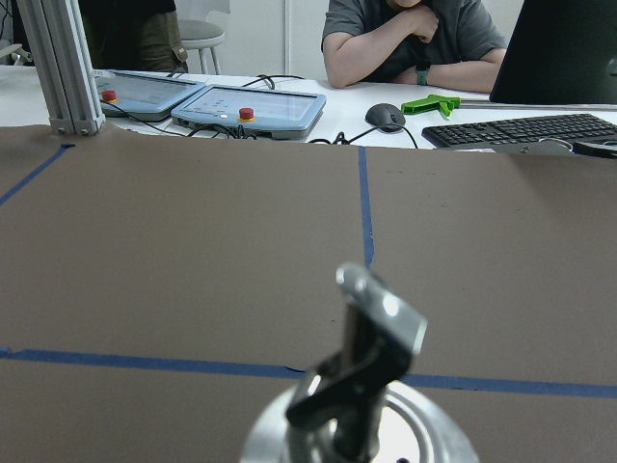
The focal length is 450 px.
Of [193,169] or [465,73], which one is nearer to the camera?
[193,169]

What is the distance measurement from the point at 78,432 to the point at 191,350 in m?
0.085

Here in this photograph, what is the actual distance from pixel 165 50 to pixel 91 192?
4.054 feet

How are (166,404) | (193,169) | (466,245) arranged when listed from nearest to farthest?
(166,404), (466,245), (193,169)

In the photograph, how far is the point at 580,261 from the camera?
16.99 inches

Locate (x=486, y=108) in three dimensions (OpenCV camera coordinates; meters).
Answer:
(0.433, -0.298, 1.092)

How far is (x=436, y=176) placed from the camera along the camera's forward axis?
0.569 meters

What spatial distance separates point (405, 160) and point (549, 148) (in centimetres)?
30.5

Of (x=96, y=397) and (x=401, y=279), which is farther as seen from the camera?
(x=401, y=279)

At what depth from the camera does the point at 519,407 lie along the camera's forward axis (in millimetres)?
296

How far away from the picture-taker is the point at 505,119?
1.033m

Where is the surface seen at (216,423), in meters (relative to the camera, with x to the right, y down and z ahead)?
(-0.058, 0.121, 0.278)

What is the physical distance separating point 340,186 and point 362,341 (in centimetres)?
37.6

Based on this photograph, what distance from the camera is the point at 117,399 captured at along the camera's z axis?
11.39 inches

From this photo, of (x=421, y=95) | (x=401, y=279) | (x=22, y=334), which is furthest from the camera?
(x=421, y=95)

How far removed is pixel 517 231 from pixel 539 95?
0.348 m

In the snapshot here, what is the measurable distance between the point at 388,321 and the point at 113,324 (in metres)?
0.252

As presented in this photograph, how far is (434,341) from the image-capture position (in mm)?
341

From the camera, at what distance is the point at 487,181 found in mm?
562

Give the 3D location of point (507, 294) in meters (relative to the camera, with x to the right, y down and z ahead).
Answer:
(0.172, 0.056, 0.388)

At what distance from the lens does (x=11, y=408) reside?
0.281 m

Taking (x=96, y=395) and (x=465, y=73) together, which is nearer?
(x=96, y=395)

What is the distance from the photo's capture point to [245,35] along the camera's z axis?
91.52 inches
